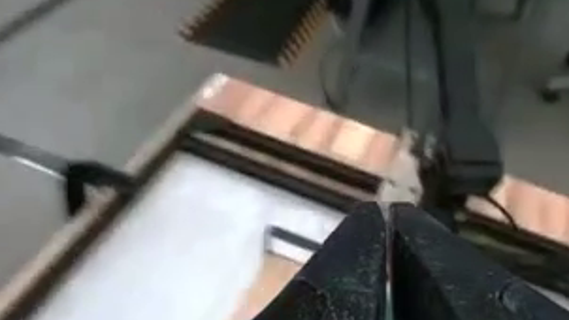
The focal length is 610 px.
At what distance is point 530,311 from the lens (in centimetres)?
6.5

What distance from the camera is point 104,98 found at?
2.357 meters

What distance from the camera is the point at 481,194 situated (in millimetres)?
727

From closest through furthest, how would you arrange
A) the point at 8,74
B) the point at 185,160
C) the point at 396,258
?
the point at 396,258 → the point at 185,160 → the point at 8,74

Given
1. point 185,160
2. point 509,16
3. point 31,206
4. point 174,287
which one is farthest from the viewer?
point 509,16

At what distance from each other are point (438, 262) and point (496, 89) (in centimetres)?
259.9

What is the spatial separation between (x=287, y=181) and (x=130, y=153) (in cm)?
141.5

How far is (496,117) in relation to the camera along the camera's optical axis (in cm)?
235.4

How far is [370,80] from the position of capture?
235.3cm

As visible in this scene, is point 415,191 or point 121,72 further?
point 121,72

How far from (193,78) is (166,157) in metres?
1.688

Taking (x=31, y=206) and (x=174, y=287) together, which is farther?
(x=31, y=206)

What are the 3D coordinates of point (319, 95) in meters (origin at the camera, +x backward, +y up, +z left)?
(-2.441, 0.262, -0.144)

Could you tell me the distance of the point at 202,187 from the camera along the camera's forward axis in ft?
2.745

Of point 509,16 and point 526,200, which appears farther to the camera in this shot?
point 509,16

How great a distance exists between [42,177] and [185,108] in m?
1.291

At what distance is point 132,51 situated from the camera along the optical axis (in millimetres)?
2602

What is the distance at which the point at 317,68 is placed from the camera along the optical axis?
257.7 centimetres

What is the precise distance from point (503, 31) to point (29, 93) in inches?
84.43

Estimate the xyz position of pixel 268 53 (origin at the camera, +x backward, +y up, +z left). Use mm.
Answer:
(-2627, 461, 65)

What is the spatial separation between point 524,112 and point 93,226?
80.96 inches

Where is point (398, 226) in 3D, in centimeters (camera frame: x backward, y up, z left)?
(-9.3, -1.0, -1.8)

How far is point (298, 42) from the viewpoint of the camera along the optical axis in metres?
2.715
